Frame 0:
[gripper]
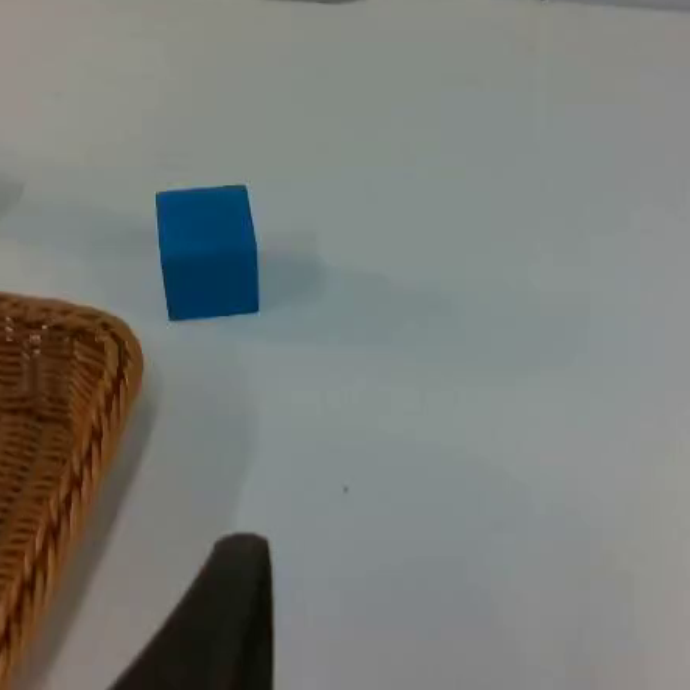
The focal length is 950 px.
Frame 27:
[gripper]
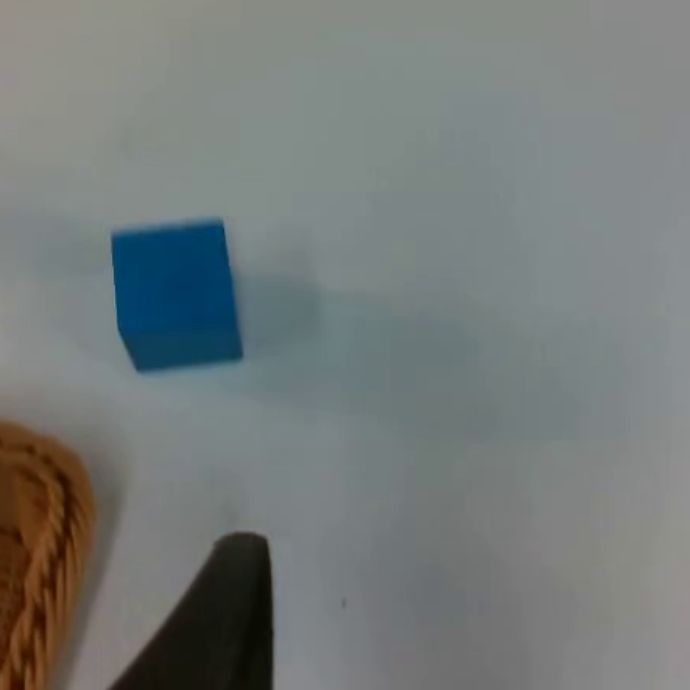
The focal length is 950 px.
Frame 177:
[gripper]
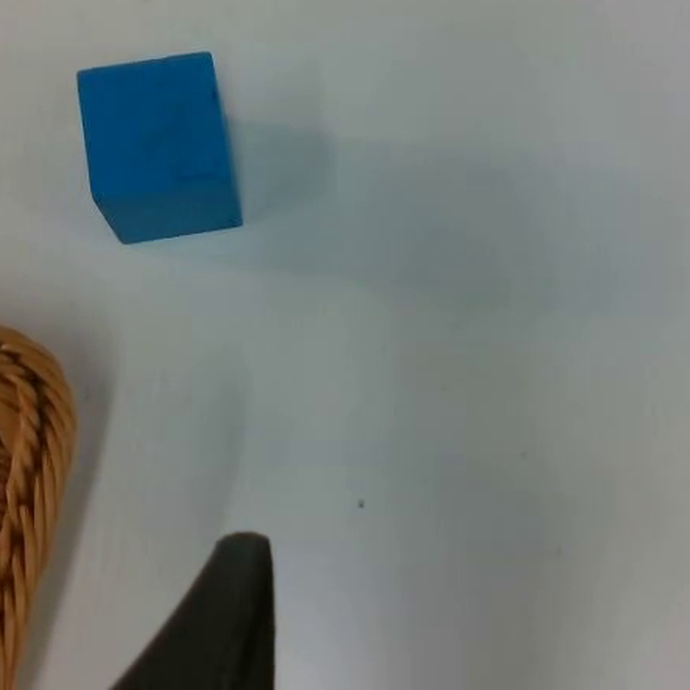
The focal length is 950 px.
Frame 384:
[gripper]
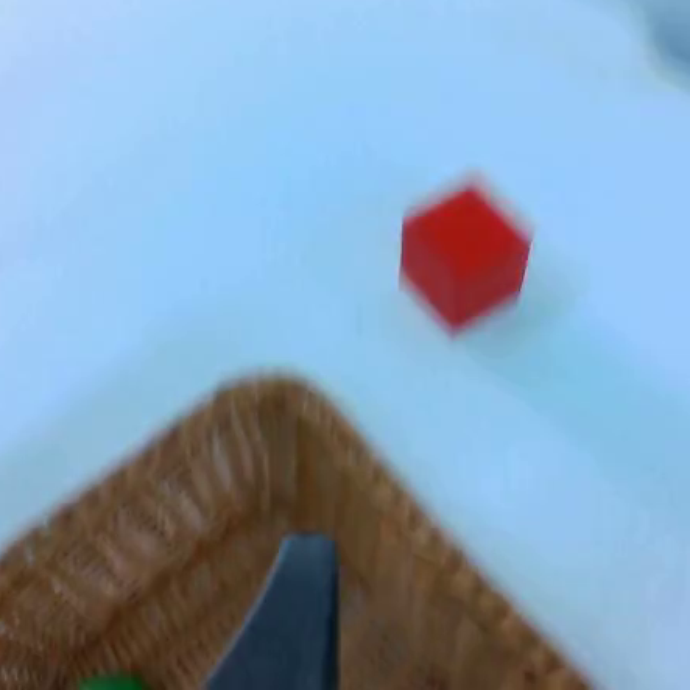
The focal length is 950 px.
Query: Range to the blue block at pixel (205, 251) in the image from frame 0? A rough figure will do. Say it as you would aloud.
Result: Forty-eight centimetres.
